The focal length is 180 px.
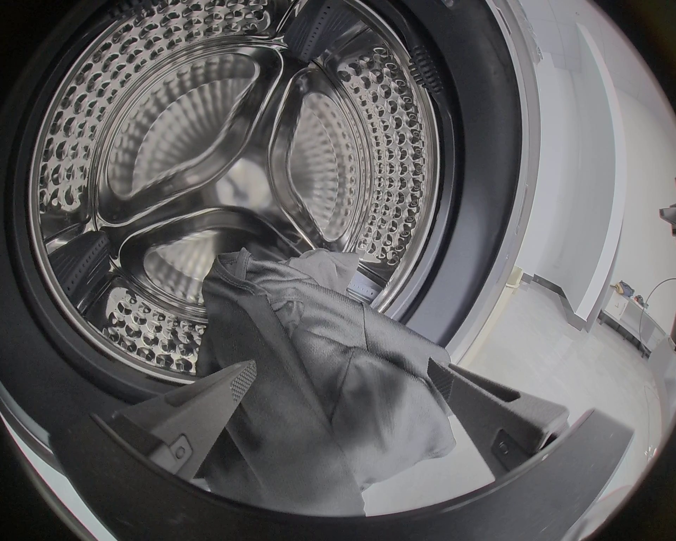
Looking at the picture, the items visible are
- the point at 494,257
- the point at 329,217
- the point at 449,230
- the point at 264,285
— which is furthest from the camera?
the point at 329,217

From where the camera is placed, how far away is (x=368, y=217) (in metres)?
0.388

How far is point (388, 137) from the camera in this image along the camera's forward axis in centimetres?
27.3

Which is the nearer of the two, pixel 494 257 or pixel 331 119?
pixel 494 257

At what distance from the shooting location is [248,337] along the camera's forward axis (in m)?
0.136

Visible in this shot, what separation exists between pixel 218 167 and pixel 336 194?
239 millimetres

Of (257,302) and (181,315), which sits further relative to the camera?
(181,315)

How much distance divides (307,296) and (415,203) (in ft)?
0.792

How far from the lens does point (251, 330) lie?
140mm

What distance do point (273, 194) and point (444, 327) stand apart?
296mm

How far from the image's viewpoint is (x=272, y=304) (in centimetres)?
16.9

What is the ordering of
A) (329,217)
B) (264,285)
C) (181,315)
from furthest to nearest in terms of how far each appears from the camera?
(329,217) → (181,315) → (264,285)

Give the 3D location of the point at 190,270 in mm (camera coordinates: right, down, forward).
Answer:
(-258, 1, 267)

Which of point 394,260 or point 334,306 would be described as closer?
point 334,306

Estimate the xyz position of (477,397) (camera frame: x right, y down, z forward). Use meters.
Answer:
(0.055, 0.050, 0.051)

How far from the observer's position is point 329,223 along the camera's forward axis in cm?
39.4

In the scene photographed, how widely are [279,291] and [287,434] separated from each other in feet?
0.406

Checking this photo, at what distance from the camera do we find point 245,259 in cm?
18.2

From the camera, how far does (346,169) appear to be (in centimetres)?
36.6

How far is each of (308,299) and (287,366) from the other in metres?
0.065

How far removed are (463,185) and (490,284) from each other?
8.8 centimetres

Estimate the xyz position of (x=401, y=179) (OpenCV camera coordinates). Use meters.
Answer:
(0.115, -0.162, 0.298)

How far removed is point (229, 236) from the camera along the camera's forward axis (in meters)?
0.282
